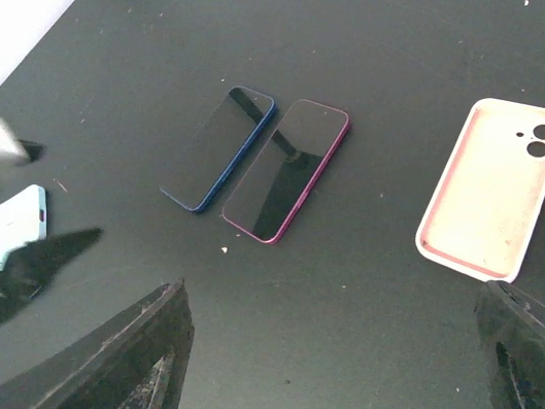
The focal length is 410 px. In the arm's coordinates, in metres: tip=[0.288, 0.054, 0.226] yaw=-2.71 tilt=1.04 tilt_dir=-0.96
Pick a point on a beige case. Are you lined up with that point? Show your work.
Beige case: at (483, 210)
Where the gripper would land if it went straight down: (426, 374)
Error right in the image ~ 0.058 m
Error up in the image ~ 0.111 m
Image right, in the arm's axes = (cos(yaw), sin(yaw)) = (cos(-2.71), sin(-2.71)) = (-0.908, -0.418)
Image up, in the arm's axes = (-sin(yaw), cos(yaw)) = (0.418, -0.908)
Move = error right * image right + error up * image up = 0.058 * (-0.908, -0.418) + 0.111 * (0.418, -0.908) = (-0.006, -0.125) m
Target = tip + move = (0.288, 0.054) + (-0.006, -0.125) = (0.282, -0.071) m
Length of the move = sqrt((-0.006)**2 + (-0.125)**2) = 0.125 m
Lined up (within 0.02 m)? 0.125 >= 0.02, so no
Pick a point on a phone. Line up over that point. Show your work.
Phone: at (272, 190)
Where the gripper would land if it went straight down: (426, 374)
Error right in the image ~ -0.123 m
Error up in the image ~ 0.157 m
Image right, in the arm's axes = (cos(yaw), sin(yaw)) = (cos(-2.71), sin(-2.71)) = (-0.908, -0.418)
Image up, in the arm's axes = (-sin(yaw), cos(yaw)) = (0.418, -0.908)
Move = error right * image right + error up * image up = -0.123 * (-0.908, -0.418) + 0.157 * (0.418, -0.908) = (0.177, -0.091) m
Target = tip + move = (0.288, 0.054) + (0.177, -0.091) = (0.465, -0.037) m
Length of the move = sqrt(0.177**2 + (-0.091)**2) = 0.199 m
Already lined up (within 0.02 m)? 0.199 >= 0.02, so no
